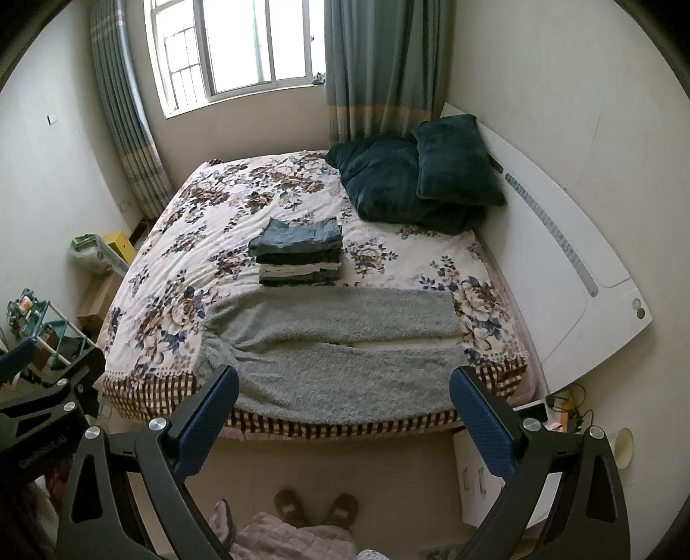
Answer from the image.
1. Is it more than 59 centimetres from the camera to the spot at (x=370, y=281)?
yes
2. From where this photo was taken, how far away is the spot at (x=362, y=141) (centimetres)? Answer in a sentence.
It's roughly 151.1 centimetres from the lens.
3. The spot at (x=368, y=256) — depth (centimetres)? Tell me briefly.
107.1 centimetres.
